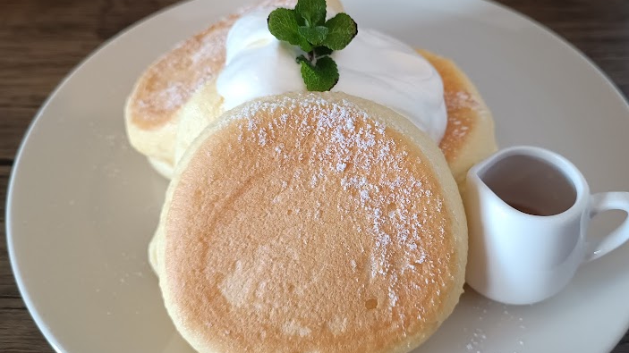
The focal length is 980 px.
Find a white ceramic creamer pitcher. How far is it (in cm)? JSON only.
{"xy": [535, 223], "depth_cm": 37.3}
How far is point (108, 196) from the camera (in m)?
0.447
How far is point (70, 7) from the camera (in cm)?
59.2
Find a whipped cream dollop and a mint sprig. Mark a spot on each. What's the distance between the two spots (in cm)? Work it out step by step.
Whipped cream dollop: pixel (356, 70), depth ≈ 41.8 cm
Mint sprig: pixel (313, 37), depth ≈ 40.1 cm
Gap across the image ≈ 2.1 cm
Depth gap = 41.8 - 40.1 = 1.7 cm
Total distance = √(gap across the image² + depth gap²) = √(2.1² + 1.7²) = 2.7 cm
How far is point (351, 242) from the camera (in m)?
0.376
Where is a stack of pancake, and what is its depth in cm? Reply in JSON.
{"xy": [304, 214], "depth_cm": 38.0}
